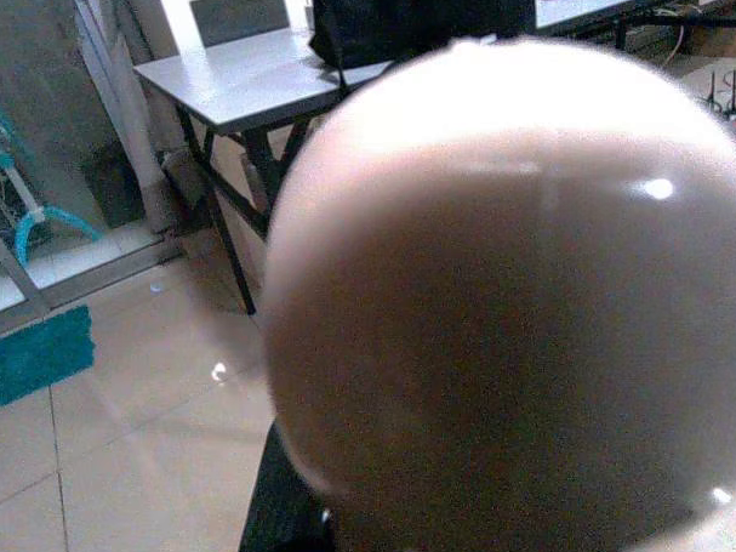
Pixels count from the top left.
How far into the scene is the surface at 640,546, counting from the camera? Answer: 5.7 centimetres.
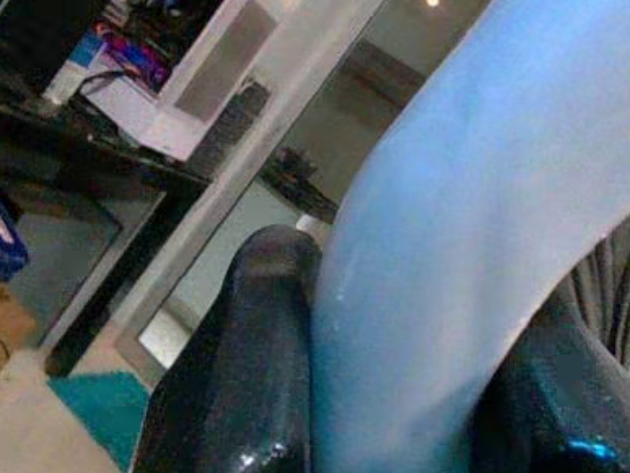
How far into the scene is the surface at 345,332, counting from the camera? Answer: 6.7 centimetres.
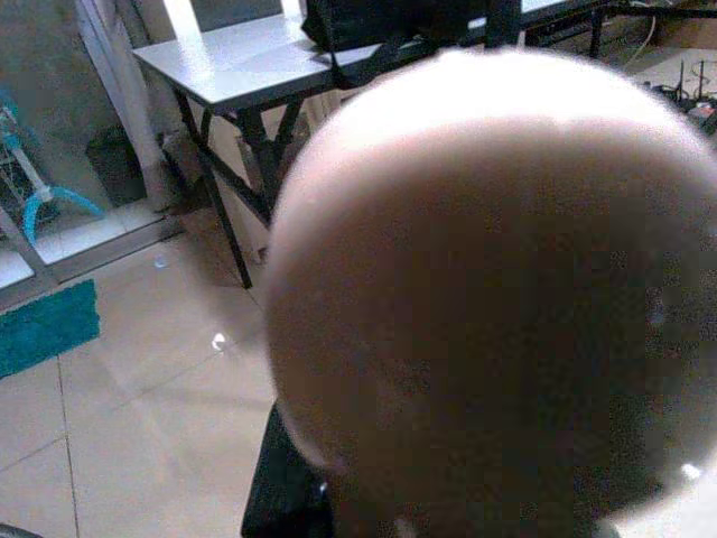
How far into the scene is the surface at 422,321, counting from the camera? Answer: 7.5 centimetres.
